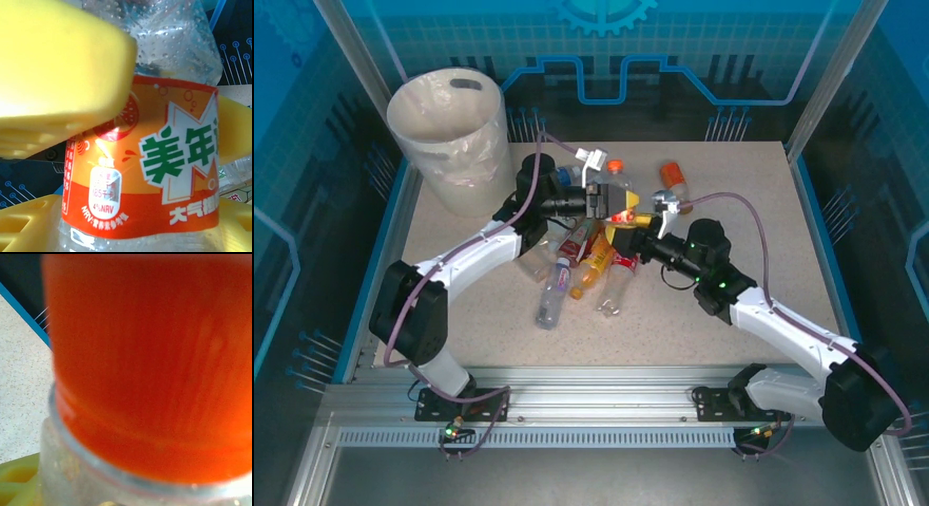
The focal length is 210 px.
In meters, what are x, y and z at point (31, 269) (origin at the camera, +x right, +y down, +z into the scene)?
(-0.269, -0.313, 0.593)

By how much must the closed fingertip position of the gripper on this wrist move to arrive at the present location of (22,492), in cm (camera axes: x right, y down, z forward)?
(-3.5, -0.3, -3.6)

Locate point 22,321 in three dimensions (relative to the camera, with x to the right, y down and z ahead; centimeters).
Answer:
(-29.0, -16.2, 58.5)

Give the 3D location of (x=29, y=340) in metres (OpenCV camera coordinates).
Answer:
(-0.260, -0.106, 0.567)

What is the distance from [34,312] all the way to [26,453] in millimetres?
439

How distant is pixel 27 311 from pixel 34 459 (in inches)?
26.57

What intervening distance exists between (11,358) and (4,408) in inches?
5.25

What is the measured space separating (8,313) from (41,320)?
0.11 metres

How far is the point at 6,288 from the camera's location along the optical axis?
2.035ft

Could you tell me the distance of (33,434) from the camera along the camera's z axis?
0.42 meters

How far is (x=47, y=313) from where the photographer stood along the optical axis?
638 mm

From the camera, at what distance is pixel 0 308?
0.55 metres

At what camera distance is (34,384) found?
49.8 centimetres

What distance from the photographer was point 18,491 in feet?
0.19

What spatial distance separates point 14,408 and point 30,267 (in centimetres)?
41.5

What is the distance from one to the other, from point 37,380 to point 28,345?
106 millimetres

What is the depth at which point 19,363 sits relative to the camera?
49.6 cm

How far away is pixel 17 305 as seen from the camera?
624 millimetres

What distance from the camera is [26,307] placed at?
64.3cm
